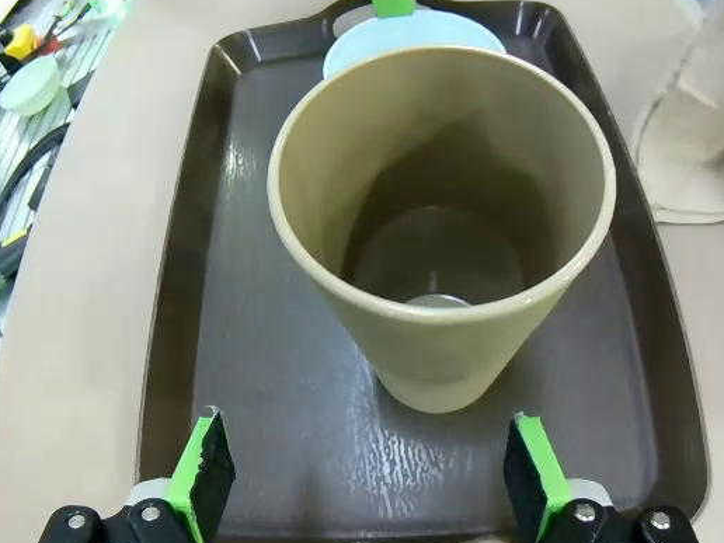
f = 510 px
pixel (195, 288) camera range (inches) = 11.7
camera depth of pixel (70, 456) (inches) = 10.5
nearer to lens (pixel (14, 91) / pixel (691, 319)) = pixel (691, 319)
pixel (491, 320) camera distance (inches) = 4.0
range to pixel (557, 178) (inches) = 5.7
pixel (296, 45) camera range (inches) = 15.1
